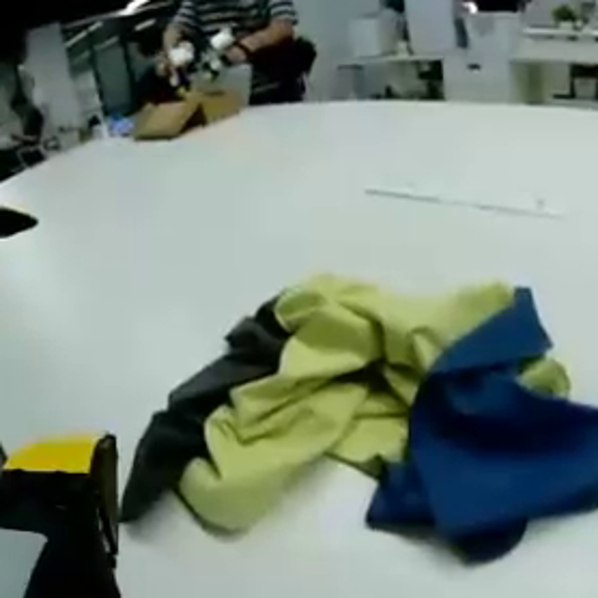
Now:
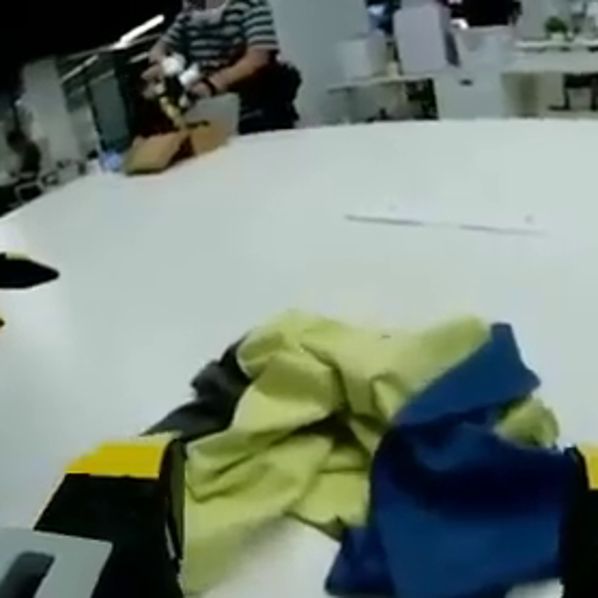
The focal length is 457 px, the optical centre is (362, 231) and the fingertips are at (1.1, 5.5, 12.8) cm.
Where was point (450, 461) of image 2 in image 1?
[480, 405]
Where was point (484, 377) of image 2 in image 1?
[508, 334]
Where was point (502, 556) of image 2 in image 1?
[524, 490]
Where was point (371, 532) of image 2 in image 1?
[409, 469]
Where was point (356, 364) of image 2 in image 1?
[395, 318]
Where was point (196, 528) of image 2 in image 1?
[240, 468]
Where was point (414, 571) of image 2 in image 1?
[449, 502]
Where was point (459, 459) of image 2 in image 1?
[487, 404]
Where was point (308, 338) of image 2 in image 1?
[345, 297]
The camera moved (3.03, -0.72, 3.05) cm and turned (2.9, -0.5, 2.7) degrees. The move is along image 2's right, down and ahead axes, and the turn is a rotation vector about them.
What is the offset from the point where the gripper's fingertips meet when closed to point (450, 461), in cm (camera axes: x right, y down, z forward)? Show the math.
Same point in image 1: (480, 405)
Lens distortion: noticeable, but triangulation still works here
Corrected for the turn = (480, 405) rotated by (-2.9, 0.5, -2.7) degrees = (496, 426)
Disparity in x = 496 - 450 = 46 px
Pixels from centre = 496 - 362 = 134 px
Depth = (focal length * move right - pixels from centre * move ahead) / disparity = (457 * 3.03 - 134 * 3.05) / 46 = (1384.71 - 408.7) / 46 = 976.01 / 46 = 21.2 cm
Right of the camera ~ 4.5 cm
Down from the camera ~ 11.9 cm
Offset = (right, down, depth) - fingertips = (4.5, 11.9, 21.2) - (1.1, 5.5, 12.8) = (3.4, 6.4, 8.4) cm
If I closed now, would that point be between the fingertips? no
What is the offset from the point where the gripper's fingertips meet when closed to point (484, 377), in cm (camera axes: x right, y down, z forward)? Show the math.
Same point in image 1: (508, 334)
Lens distortion: small
Corrected for the turn = (508, 334) rotated by (-2.9, 0.5, -2.7) degrees = (520, 352)
Disparity in x = 520 - 484 = 36 px
Pixels from centre = 520 - 362 = 158 px
Depth = (focal length * move right - pixels from centre * move ahead) / disparity = (457 * 3.03 - 158 * 3.05) / 36 = (1384.71 - 481.9) / 36 = 902.81 / 36 = 25.1 cm
Right of the camera ~ 7.2 cm
Down from the camera ~ 8.5 cm
Offset = (right, down, depth) - fingertips = (7.2, 8.5, 25.1) - (1.1, 5.5, 12.8) = (6.1, 3.0, 12.3) cm
If I closed now, would that point be between the fingertips? no
